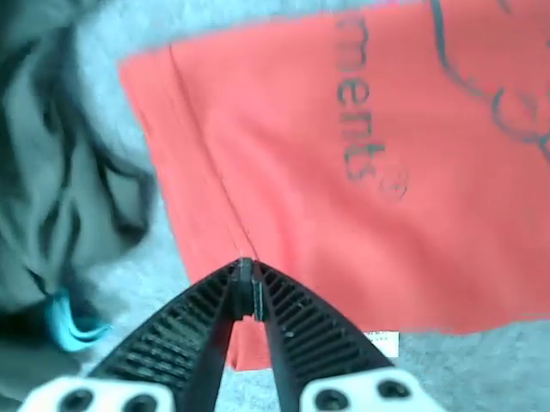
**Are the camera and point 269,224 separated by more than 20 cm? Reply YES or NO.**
NO.

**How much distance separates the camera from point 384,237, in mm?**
171 mm.

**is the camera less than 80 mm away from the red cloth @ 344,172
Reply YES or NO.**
NO.

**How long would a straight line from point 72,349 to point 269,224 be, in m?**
0.110 m.

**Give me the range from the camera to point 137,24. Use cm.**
15.1 cm.

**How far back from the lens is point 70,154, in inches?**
6.2 in.

